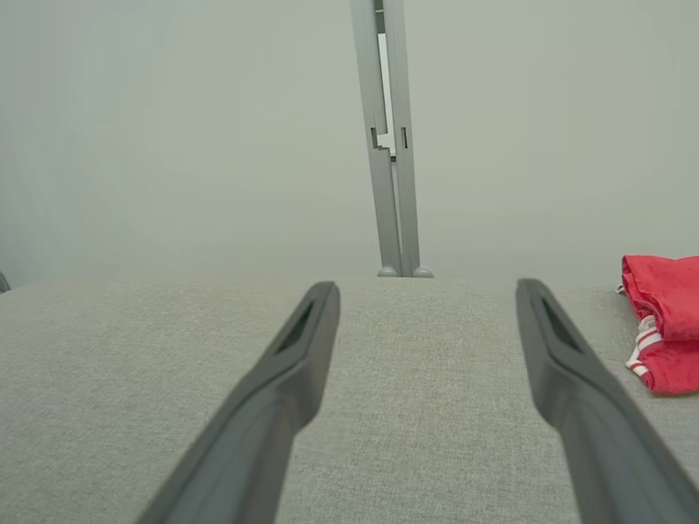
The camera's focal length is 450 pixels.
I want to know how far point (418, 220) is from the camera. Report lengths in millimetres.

823 millimetres

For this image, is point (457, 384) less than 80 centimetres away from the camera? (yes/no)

Yes

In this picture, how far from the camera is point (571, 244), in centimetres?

74.8 centimetres

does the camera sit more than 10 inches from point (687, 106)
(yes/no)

Yes

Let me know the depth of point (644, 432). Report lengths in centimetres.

6.3 centimetres

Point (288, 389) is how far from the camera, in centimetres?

8.4 centimetres

